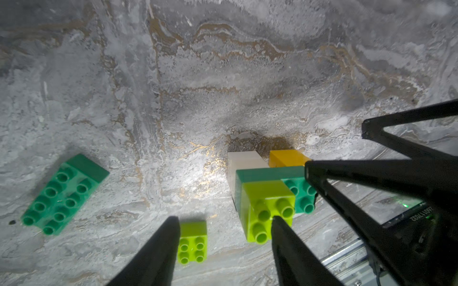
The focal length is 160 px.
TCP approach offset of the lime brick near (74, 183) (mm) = 43
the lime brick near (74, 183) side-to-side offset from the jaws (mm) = 130 left
